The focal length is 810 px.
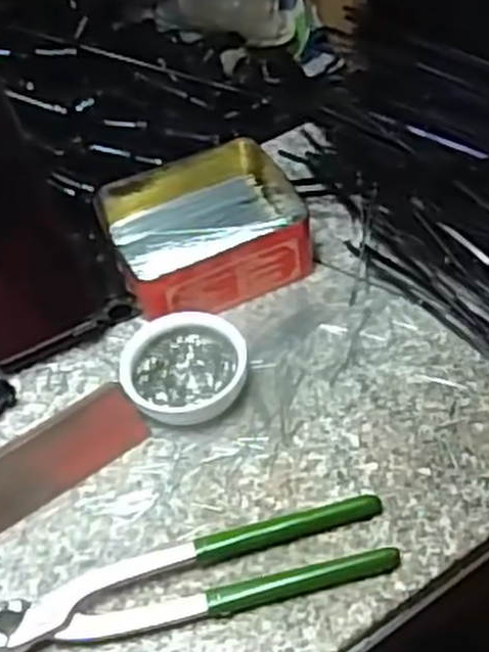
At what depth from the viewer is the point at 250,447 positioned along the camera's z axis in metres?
0.467

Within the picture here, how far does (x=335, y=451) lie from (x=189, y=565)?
104 millimetres

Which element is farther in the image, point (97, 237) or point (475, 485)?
point (97, 237)

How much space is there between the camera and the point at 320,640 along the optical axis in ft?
1.271

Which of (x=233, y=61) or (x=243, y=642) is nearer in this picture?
(x=243, y=642)

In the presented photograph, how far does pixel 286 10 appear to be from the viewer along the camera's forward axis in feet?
2.505

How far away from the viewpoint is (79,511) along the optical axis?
45.4 cm

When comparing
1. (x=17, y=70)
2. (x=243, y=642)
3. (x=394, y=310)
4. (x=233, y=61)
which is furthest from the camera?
(x=233, y=61)

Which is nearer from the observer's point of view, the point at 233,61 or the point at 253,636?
the point at 253,636

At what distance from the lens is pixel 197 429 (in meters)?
0.479

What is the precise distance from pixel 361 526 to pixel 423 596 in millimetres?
49

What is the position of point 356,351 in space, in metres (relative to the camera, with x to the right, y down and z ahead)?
(0.070, 0.016, 0.504)

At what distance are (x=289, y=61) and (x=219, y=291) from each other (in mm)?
296

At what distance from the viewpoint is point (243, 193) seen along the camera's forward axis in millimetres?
596

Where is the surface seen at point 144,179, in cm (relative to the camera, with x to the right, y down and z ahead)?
(-6.7, -9.9, 57.4)

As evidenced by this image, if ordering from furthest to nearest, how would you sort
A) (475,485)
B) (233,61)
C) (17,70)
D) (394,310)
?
1. (233,61)
2. (17,70)
3. (394,310)
4. (475,485)

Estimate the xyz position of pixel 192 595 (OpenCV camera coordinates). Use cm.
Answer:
(-2.6, 13.6, 40.6)

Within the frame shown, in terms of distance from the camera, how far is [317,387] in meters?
0.488

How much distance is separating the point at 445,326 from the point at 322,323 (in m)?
0.079

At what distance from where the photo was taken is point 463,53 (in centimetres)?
58.2

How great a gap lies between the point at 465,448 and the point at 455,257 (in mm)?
133

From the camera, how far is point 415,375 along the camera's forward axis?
1.594ft

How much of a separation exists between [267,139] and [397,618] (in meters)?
0.386
